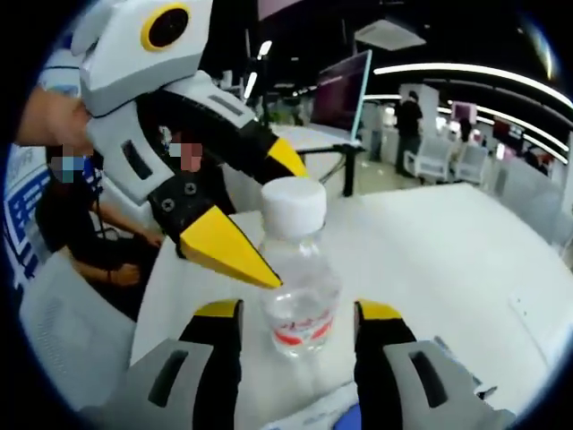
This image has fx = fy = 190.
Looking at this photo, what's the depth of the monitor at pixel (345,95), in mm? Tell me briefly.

Roughly 403 mm from the viewpoint.

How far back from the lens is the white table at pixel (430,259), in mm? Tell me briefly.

Somewhere near 269 mm.

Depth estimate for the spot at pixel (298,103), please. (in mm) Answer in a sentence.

Its depth is about 4228 mm.

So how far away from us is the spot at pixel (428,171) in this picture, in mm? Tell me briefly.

Looks like 1873 mm.

